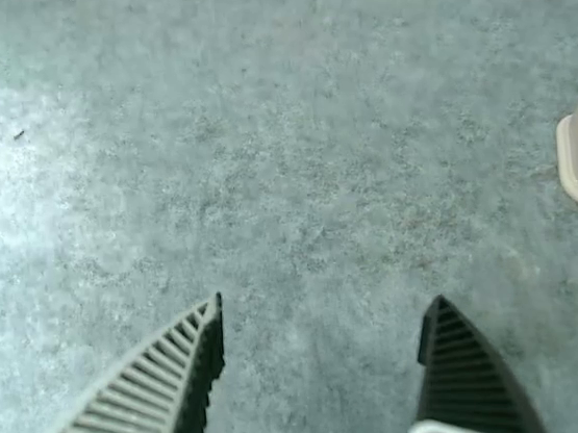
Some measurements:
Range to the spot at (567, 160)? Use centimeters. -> About 22.1 cm.
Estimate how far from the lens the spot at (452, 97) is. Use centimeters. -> About 25.3 cm.
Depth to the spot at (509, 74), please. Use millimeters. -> About 259 mm.
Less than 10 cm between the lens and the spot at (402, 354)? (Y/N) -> N.
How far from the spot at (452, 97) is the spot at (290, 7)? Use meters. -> About 0.124 m.
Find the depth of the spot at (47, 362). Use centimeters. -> About 18.8 cm.
